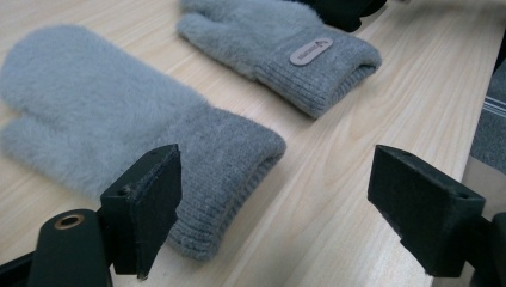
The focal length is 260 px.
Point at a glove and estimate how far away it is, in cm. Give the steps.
Location: (104, 109)
Edges: (93, 197), (162, 74)
Span in pixels = √((162 - 93)² + (197 - 74)²) = 141 px
Real span ≈ 10.1 cm
Distance from the camera = focal length · real span / span in pixels = 260 · 10.1 / 141 = 18.6 cm
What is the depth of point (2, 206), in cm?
15.2
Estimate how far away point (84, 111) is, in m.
0.174
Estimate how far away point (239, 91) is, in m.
0.209
